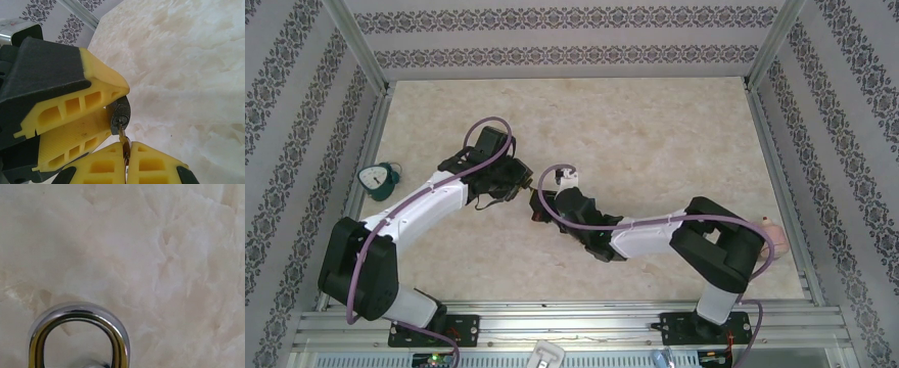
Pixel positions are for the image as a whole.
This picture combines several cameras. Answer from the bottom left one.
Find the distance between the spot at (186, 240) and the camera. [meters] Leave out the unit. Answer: 0.290
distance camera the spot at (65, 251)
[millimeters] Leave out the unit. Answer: 207
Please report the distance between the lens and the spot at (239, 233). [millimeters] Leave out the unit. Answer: 347
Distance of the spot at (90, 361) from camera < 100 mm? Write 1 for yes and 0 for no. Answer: 0
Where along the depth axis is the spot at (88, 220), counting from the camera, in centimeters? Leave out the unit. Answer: 21.3
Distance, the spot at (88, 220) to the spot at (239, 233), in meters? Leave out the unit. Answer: 0.195
